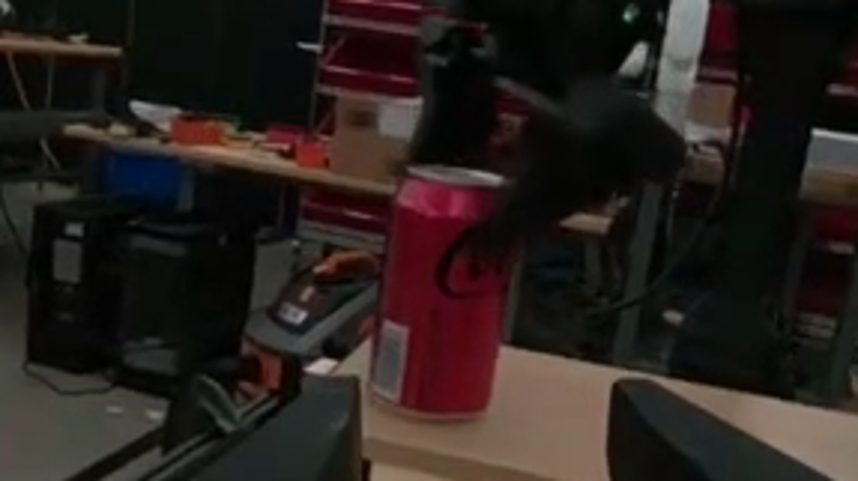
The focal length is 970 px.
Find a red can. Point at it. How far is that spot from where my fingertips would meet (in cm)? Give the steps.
Where the fingertips would meet: pixel (494, 429), depth ≈ 11.0 cm
Red can: pixel (440, 321), depth ≈ 48.4 cm
Forward = object depth - fingertip depth = 48.4 - 11.0 = 37.4 cm
Right of the fingertips ≈ 0.8 cm
Down from the fingertips ≈ 1.1 cm
Distance = √(forward² + right² + down²) = √(37.4² + 0.8² + 1.1²) = 37.4 cm
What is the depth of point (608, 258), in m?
3.01
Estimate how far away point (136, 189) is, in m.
3.49
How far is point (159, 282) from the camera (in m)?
3.05
